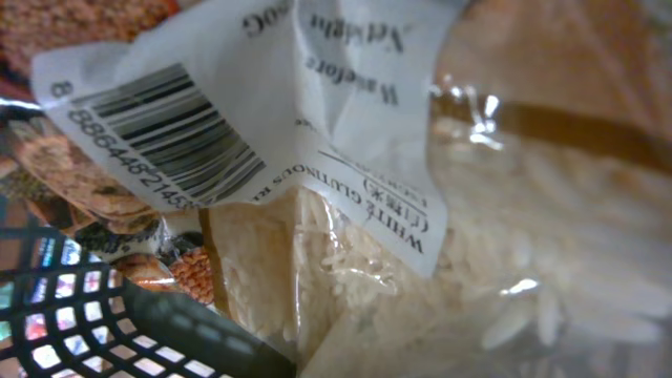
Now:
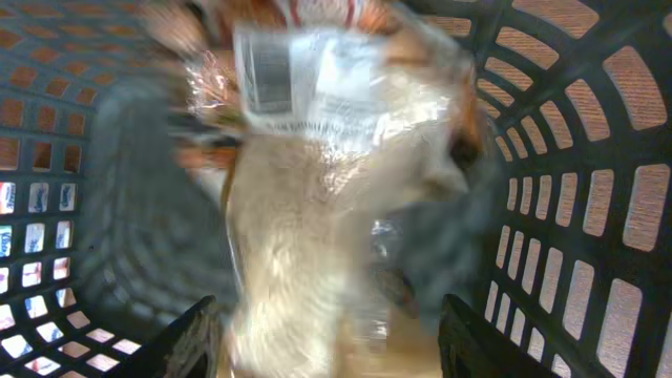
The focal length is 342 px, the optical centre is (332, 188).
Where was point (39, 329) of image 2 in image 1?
[95, 331]
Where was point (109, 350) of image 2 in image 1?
[153, 355]
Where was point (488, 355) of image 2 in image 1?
on the gripper
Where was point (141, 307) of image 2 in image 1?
[181, 318]
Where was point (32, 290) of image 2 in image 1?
[91, 295]
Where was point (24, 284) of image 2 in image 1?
[86, 289]
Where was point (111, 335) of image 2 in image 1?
[154, 342]
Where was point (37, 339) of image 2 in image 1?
[93, 340]
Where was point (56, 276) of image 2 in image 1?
[111, 285]
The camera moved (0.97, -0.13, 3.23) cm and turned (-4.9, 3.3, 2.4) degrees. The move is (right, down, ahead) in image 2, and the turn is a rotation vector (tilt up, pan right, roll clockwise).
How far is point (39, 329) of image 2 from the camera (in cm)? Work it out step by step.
In image 1: (95, 331)
Lens distortion: small
Without the rotation = (95, 331) rotated by (4.9, -3.3, -2.4) degrees = (79, 313)
Parallax in x = 79 - 39 = 40 px
Pixels from centre = 79 - 332 = -253 px
Depth = (focal length · move right - pixels from centre · move ahead) / parallax = (342 · 0.97 - (-253) · 3.23) / 40 = (331.74 - (-817.19)) / 40 = 1148.93 / 40 = 28.7 cm
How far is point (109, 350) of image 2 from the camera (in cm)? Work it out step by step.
In image 1: (153, 355)
Lens distortion: small
Without the rotation = (153, 355) rotated by (4.9, -3.3, -2.4) degrees = (141, 332)
Parallax in x = 141 - 109 = 32 px
Pixels from centre = 141 - 332 = -191 px
Depth = (focal length · move right - pixels from centre · move ahead) / parallax = (342 · 0.97 - (-191) · 3.23) / 32 = (331.74 - (-616.93)) / 32 = 948.67 / 32 = 29.6 cm
